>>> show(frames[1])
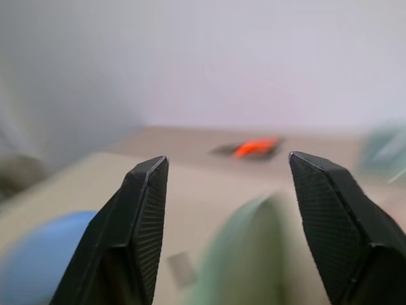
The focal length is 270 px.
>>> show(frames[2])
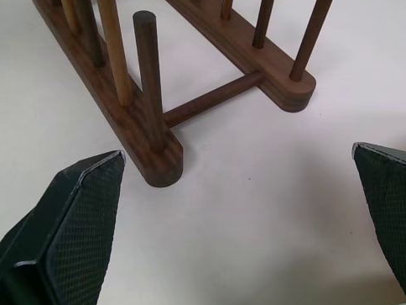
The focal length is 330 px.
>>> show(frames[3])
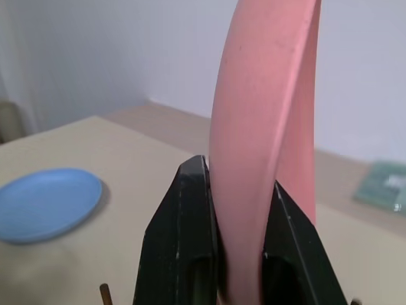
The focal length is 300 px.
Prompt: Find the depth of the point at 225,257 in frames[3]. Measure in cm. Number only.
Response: 6.4

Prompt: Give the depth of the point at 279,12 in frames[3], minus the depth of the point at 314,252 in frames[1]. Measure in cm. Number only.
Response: -2.2

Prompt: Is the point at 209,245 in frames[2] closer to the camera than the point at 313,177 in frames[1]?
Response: No

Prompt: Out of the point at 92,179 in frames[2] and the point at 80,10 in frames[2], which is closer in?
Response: point at 92,179 in frames[2]

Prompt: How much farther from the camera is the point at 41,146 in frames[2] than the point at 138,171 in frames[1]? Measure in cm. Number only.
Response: 11.8

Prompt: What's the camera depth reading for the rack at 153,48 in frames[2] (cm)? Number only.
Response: 12.1

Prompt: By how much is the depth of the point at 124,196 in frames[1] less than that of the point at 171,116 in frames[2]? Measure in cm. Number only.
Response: 12.6

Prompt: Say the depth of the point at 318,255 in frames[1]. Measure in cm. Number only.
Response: 7.9

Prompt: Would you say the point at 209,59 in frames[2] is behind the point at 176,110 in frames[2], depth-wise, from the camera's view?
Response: Yes

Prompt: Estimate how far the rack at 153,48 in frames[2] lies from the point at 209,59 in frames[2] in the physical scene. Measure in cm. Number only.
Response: 12.6

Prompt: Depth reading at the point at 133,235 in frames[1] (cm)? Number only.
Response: 6.1

